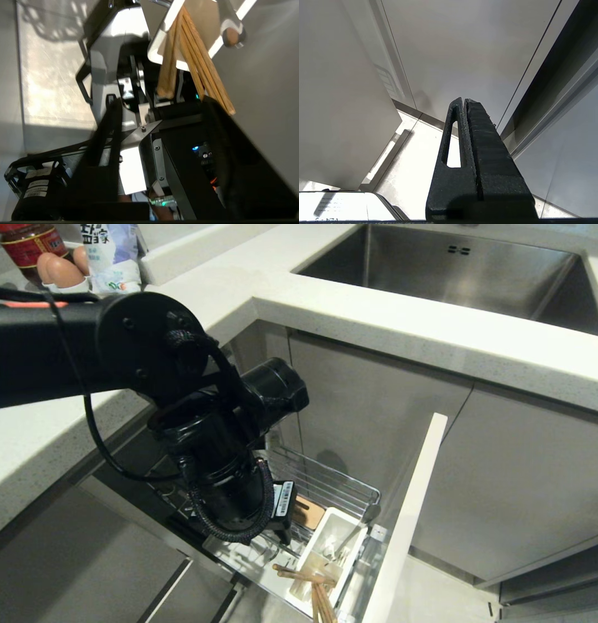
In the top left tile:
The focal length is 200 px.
Prompt: Give me the depth of the surface at x=184, y=128.
[A] 16 in [B] 10 in
Response: A

Prompt: Distance of the surface at x=141, y=179 relative to the surface at x=194, y=185? A rough figure will do.
Response: 6 in

Prompt: I want to know how far the surface at x=32, y=205 is from the camera.
[A] 10 in [B] 19 in [C] 14 in
Response: C

